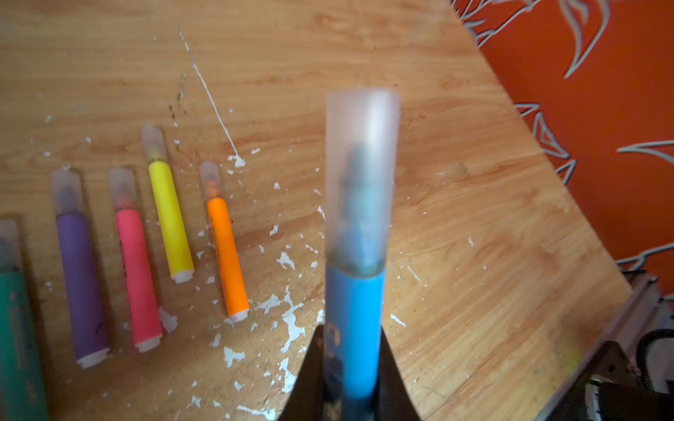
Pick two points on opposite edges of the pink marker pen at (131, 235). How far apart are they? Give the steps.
Real span ≈ 13.6 cm
Endpoints: (121, 167), (149, 350)
Apparent span = √((149 - 121)² + (350 - 167)²) = 185 px
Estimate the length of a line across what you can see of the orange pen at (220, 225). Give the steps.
Real span ≈ 13.6 cm
Endpoints: (207, 161), (240, 320)
Apparent span = √((240 - 207)² + (320 - 161)²) = 162 px
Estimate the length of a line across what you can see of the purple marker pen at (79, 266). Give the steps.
Real span ≈ 13.7 cm
Endpoints: (65, 170), (94, 364)
Apparent span = √((94 - 65)² + (364 - 170)²) = 196 px
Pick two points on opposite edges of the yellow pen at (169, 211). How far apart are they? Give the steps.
Real span ≈ 13.5 cm
Endpoints: (151, 126), (184, 281)
Apparent span = √((184 - 151)² + (281 - 126)²) = 158 px
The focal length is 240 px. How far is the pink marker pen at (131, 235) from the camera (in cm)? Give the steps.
Distance from the camera = focal length × real span / apparent span = 240 × 13.6 / 185 = 17.6 cm
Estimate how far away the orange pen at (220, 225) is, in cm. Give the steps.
Distance from the camera = focal length × real span / apparent span = 240 × 13.6 / 162 = 20.1 cm
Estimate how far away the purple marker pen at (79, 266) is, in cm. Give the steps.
Distance from the camera = focal length × real span / apparent span = 240 × 13.7 / 196 = 16.8 cm
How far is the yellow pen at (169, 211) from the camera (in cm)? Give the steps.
Distance from the camera = focal length × real span / apparent span = 240 × 13.5 / 158 = 20.5 cm
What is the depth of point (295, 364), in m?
0.20
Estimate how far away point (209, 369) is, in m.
0.18
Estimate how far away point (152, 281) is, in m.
0.18
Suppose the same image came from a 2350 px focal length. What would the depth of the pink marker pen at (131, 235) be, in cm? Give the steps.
Distance from the camera = focal length × real span / apparent span = 2350 × 13.6 / 185 = 172.8 cm
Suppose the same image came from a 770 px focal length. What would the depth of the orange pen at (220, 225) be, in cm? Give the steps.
Distance from the camera = focal length × real span / apparent span = 770 × 13.6 / 162 = 64.6 cm
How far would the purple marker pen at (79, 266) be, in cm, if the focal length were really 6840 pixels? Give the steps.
Distance from the camera = focal length × real span / apparent span = 6840 × 13.7 / 196 = 478.1 cm
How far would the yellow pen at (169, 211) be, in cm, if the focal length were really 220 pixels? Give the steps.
Distance from the camera = focal length × real span / apparent span = 220 × 13.5 / 158 = 18.8 cm
